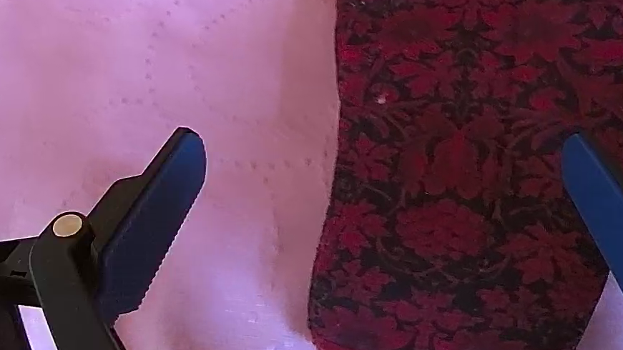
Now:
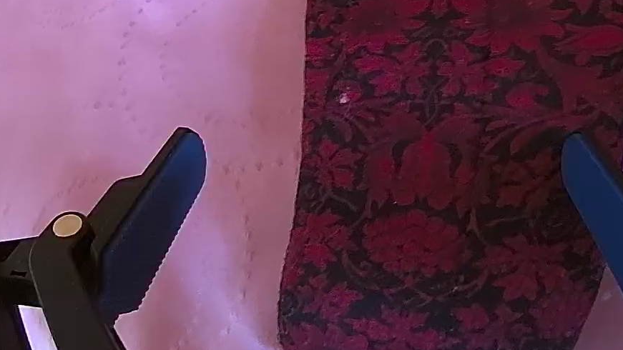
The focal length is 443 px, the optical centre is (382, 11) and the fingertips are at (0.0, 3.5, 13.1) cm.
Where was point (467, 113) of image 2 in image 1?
[493, 114]
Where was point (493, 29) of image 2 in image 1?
[517, 41]
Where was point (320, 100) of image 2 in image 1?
[357, 101]
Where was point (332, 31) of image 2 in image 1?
[369, 39]
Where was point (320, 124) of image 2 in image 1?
[357, 123]
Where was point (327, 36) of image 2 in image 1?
[364, 44]
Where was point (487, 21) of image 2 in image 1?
[512, 34]
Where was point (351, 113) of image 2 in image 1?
[388, 113]
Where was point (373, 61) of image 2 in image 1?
[409, 67]
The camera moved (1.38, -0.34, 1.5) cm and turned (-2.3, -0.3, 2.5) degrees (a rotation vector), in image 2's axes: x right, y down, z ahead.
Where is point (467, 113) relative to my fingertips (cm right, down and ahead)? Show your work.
Match in image 1: (493, 114)
Lens distortion: small
Without the rotation = (493, 114) rotated by (2.3, 0.3, -2.5) degrees = (499, 91)
Shift in x = 499 - 467 = 32 px
Pixels from centre = 499 - 382 = 117 px
Depth = (focal length · move right - pixels from centre · move ahead) / shift = (443 · 1.38 - 117 · 1.5) / 32 = (611.34 - 175.5) / 32 = 435.84 / 32 = 13.6 cm
Right of the camera ≈ 2.7 cm
Down from the camera ≈ 3.3 cm
From the fingertips = (right, down, depth) - fingertips = (2.7, 3.3, 13.6) - (0.0, 3.5, 13.1) = (2.7, -0.2, 0.5) cm
Between the fingers? maybe
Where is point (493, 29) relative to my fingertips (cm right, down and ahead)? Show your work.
Match in image 1: (517, 41)
Lens distortion: too large to triangulate
Estimated depth ≈ 14.8 cm
Right of the camera = (x - centre x) · depth / focal length = (493 - 382) · 14.8 / 443 = 3.7 cm
Down from the camera = (y - centre y) · depth / focal length = (29 - 11) · 14.8 / 443 = 0.6 cm
From the fingertips = (right, down, depth) - fingertips = (3.7, 0.6, 14.8) - (0.0, 3.5, 13.1) = (3.7, -2.9, 1.7) cm
Between the fingers? no
